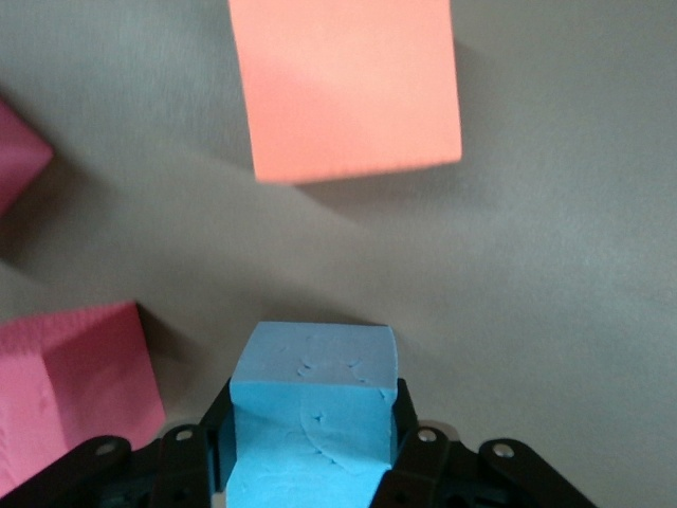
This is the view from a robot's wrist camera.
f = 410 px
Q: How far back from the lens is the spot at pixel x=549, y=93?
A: Roughly 16.9 centimeters.
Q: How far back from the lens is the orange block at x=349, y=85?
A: Roughly 11.2 centimeters.
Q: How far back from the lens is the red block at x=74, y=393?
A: Roughly 14.3 centimeters.
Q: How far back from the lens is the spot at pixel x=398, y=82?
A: Roughly 11.1 centimeters.
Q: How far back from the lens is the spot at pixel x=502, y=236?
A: Roughly 18.0 centimeters.
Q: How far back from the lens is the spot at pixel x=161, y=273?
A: Roughly 18.8 centimeters.
